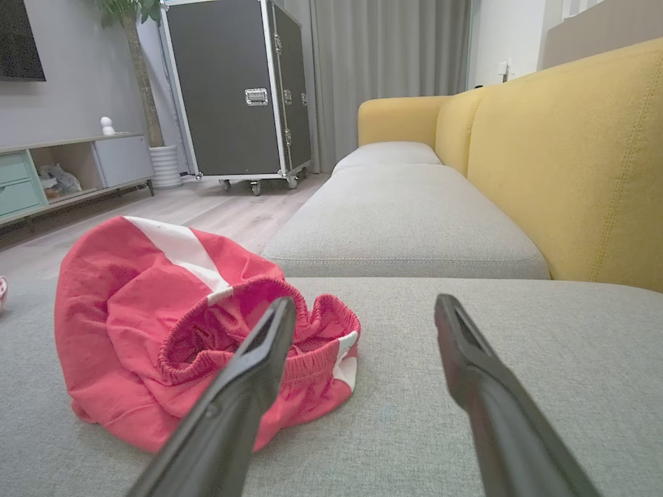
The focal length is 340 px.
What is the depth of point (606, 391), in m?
0.252
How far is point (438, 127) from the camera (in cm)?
236.6
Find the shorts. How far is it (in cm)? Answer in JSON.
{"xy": [143, 328], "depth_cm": 24.8}
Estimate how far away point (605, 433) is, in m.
0.218
